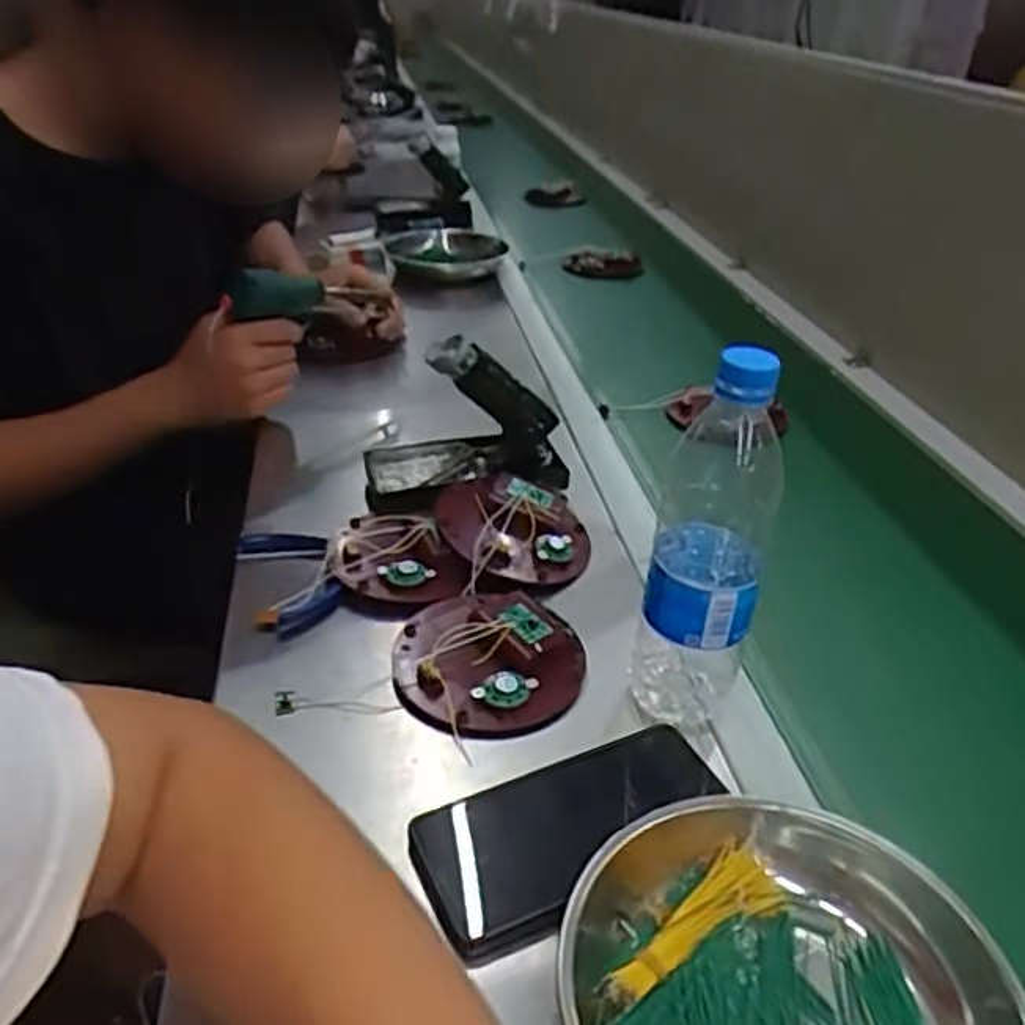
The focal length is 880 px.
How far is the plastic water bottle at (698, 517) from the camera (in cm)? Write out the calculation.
Opposite edges: (754, 345), (665, 724)
True size ≈ 21.8 cm
Size in the image = √((754 - 665)² + (724 - 345)²) = 389 px
Depth = focal length · true size / size in the image = 880 · 21.8 / 389 = 49.3 cm
